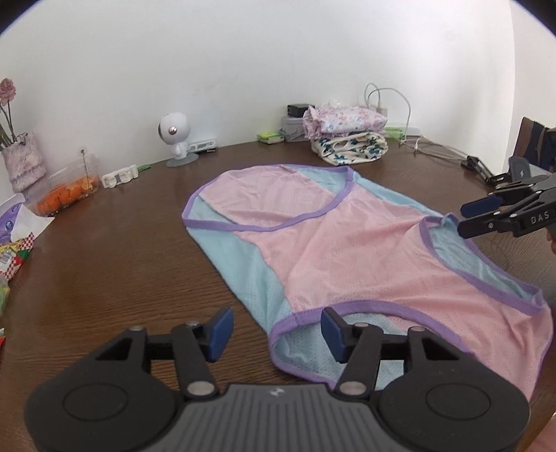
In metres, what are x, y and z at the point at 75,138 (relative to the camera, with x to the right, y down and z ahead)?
(-0.586, -0.329, 0.524)

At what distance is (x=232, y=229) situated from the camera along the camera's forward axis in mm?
317

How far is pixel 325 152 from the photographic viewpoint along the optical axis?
50.7 centimetres

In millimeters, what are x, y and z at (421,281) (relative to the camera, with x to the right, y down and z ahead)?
(140, 29, 224)

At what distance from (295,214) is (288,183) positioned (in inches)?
4.12

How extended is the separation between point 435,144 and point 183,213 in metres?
0.721

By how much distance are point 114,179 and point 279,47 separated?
1.795 ft

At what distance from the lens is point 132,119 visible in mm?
558

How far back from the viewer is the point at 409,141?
0.620 meters

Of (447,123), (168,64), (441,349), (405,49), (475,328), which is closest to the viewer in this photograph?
(441,349)

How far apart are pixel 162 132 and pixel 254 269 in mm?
473

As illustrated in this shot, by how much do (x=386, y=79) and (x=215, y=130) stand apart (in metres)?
0.549

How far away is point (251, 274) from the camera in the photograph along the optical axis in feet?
0.827

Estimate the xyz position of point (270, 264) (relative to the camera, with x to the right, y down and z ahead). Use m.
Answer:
(-0.007, 0.013, 0.259)

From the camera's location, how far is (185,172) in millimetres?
530

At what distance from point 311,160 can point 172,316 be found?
41.7 cm

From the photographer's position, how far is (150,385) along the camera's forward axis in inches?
2.16

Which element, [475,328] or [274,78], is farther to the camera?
[274,78]

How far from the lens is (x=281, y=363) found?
0.574ft

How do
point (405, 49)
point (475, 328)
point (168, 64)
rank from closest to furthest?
point (475, 328) → point (168, 64) → point (405, 49)

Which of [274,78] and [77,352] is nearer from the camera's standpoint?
[77,352]

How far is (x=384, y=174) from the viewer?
44.5cm

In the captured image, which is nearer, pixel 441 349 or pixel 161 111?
pixel 441 349
